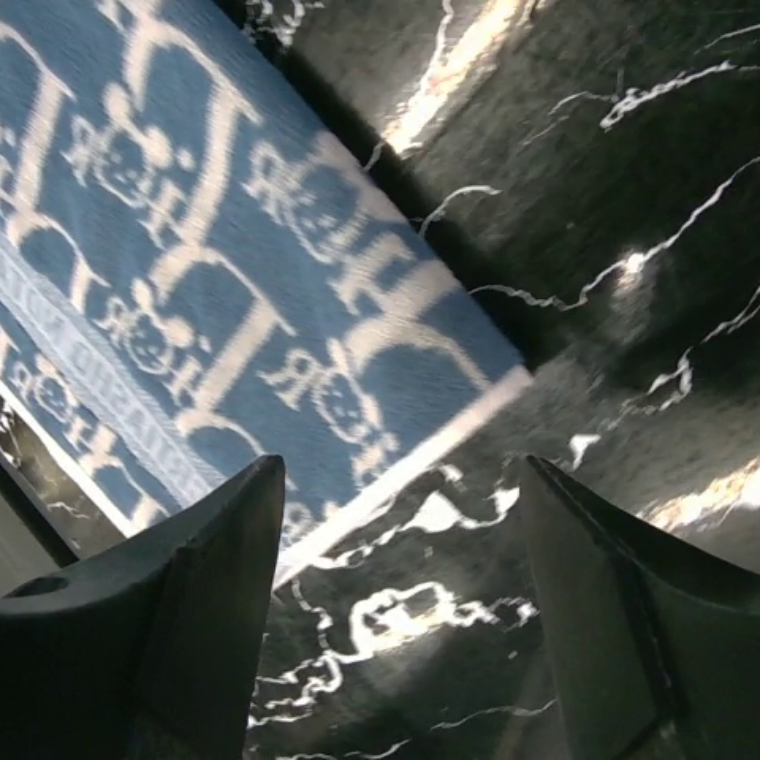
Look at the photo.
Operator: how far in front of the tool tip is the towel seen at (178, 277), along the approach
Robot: Approximately 93 mm.
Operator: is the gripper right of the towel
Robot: Yep.
